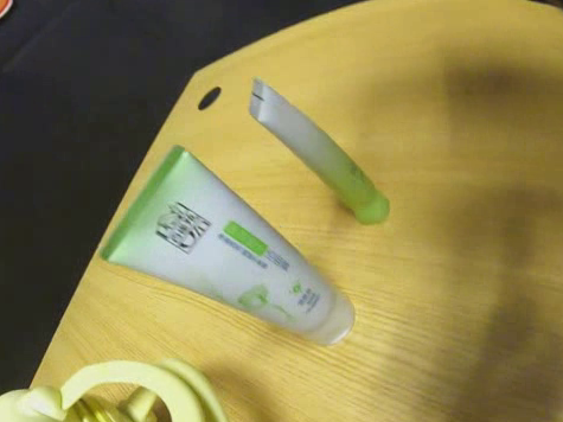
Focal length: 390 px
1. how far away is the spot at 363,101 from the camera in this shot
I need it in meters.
0.368
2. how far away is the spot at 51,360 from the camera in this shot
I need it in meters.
0.453
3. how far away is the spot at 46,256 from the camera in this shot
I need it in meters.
0.485
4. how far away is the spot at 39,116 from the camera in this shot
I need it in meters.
0.477
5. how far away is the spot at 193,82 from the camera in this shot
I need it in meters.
0.681
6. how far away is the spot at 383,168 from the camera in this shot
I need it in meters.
0.304
